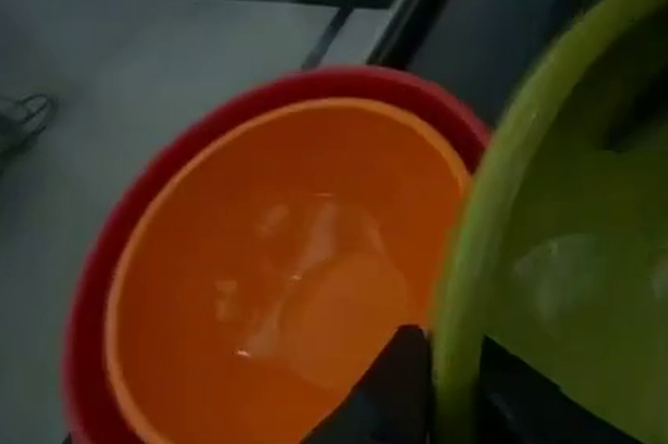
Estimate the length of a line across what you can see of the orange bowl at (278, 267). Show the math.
True size ≈ 21.3 cm
Opposite edges: (124, 416), (429, 126)
Size in pixels = √((429 − 124)² + (416 − 126)²) = 421 px
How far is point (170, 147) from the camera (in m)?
0.331
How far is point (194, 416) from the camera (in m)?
0.273
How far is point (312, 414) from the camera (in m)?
0.281
